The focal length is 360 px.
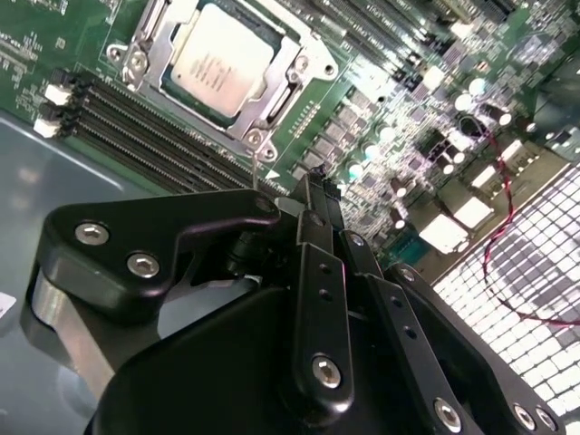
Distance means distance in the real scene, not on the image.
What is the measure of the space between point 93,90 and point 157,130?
0.037m

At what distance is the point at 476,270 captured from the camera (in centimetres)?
18.6

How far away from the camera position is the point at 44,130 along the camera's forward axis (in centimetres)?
18.4

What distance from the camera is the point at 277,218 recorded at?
0.111 m

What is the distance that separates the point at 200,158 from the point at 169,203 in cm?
12.1

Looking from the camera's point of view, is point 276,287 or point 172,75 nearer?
point 276,287

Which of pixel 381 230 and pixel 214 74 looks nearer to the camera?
pixel 214 74

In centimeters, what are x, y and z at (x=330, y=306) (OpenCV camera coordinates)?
(0.9, 2.0, 8.0)

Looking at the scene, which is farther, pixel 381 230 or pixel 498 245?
pixel 381 230

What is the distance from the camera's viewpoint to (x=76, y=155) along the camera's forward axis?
20.5 cm

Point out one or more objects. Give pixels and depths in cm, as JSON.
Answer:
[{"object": "cpu cover", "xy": [280, 86], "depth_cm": 18.3}, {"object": "seated cpu", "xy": [217, 60], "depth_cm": 17.6}]

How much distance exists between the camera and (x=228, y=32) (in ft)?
0.556

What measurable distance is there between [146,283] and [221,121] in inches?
5.58

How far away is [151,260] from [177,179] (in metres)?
0.149

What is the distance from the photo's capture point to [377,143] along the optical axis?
202mm

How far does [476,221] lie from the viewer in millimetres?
194

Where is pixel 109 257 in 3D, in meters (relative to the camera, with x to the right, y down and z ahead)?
(-0.035, 0.008, 0.069)

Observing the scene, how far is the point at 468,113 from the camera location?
0.193m
